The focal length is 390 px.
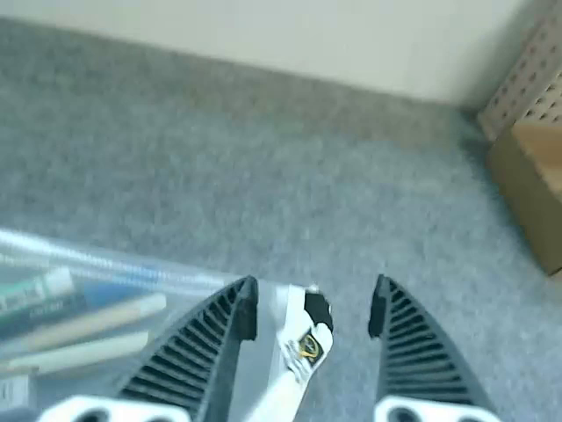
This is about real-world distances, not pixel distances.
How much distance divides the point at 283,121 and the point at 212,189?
11.8 centimetres

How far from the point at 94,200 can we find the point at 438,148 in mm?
340

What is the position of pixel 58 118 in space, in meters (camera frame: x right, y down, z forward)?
(-0.187, -0.074, 0.318)

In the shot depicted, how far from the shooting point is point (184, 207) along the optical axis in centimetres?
29.7

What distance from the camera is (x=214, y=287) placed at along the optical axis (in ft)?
0.86

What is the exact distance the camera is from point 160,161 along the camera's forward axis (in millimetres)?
319

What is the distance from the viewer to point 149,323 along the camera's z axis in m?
0.24

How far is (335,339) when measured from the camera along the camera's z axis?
10.22 inches

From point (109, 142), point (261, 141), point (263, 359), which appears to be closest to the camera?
point (263, 359)

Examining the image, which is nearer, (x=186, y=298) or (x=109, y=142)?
(x=186, y=298)

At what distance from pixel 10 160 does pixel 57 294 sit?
0.12 meters

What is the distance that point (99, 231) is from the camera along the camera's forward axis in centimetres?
26.6

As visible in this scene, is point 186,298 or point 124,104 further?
point 124,104

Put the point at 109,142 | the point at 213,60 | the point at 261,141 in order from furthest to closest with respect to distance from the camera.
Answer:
the point at 213,60
the point at 261,141
the point at 109,142

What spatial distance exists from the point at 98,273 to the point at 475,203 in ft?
1.09

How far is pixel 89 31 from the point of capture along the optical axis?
40.3cm

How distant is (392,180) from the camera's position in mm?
377

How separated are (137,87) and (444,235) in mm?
308

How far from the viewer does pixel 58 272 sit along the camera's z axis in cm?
24.2

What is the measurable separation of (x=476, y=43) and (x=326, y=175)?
241mm

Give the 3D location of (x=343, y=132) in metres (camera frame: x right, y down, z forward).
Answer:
(0.053, -0.081, 0.407)

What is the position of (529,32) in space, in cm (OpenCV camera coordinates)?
(25.6, -19.3, 42.5)

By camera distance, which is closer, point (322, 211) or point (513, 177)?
point (322, 211)
